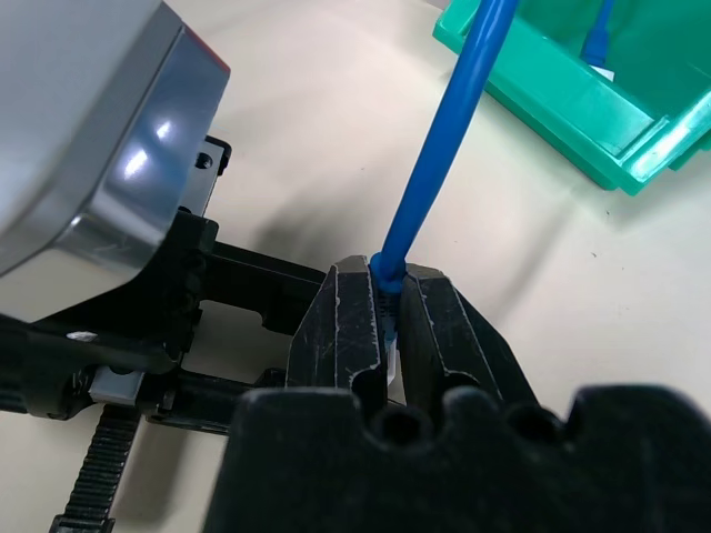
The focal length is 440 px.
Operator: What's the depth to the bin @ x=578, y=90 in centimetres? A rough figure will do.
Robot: Approx. 18 centimetres
